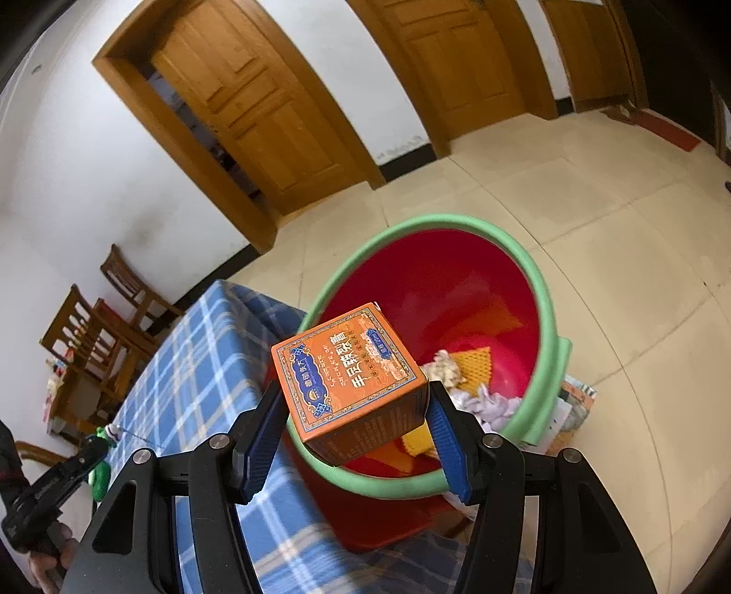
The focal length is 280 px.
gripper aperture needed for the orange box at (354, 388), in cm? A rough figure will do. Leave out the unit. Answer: 5
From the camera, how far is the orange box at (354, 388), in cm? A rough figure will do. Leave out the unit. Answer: 9
